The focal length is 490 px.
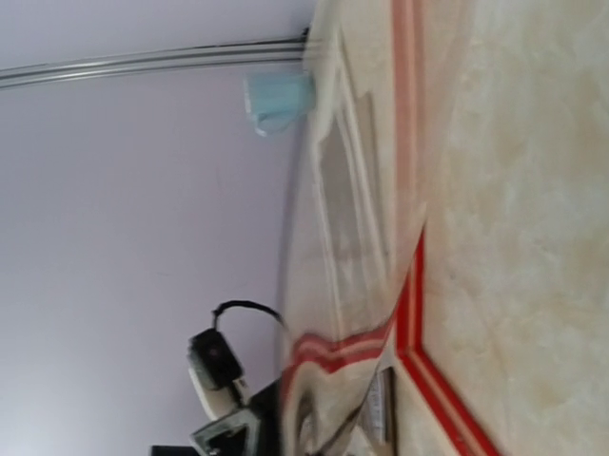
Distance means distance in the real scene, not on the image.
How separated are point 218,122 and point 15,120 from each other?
0.408 meters

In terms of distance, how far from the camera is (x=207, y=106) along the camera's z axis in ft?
2.961

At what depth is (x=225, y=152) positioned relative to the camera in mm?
898

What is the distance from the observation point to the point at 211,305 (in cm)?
87.7

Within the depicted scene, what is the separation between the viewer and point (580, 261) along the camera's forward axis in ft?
0.578

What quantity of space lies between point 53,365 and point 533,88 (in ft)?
2.987

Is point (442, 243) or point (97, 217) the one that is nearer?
point (442, 243)

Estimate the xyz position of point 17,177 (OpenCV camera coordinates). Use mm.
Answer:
(-544, -99, 854)

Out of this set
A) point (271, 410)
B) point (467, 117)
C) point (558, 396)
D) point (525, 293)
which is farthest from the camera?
point (271, 410)

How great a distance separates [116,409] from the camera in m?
0.843

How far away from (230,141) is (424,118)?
0.619 metres

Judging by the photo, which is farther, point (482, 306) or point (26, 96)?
point (26, 96)

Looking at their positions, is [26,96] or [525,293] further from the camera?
[26,96]

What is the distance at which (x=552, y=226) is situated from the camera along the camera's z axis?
194mm

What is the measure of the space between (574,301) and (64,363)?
2.909 feet

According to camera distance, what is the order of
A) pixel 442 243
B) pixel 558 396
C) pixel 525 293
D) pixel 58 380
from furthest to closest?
pixel 58 380, pixel 442 243, pixel 525 293, pixel 558 396

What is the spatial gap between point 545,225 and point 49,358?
895 millimetres

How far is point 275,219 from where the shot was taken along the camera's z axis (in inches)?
35.35

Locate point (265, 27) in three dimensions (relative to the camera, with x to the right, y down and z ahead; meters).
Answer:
(-0.061, -0.363, 0.834)

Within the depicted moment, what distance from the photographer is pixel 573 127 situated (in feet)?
0.566

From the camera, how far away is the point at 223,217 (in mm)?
890

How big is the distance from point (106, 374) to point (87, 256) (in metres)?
0.222

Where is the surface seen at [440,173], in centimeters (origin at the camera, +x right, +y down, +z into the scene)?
(9.2, -3.6, 31.2)
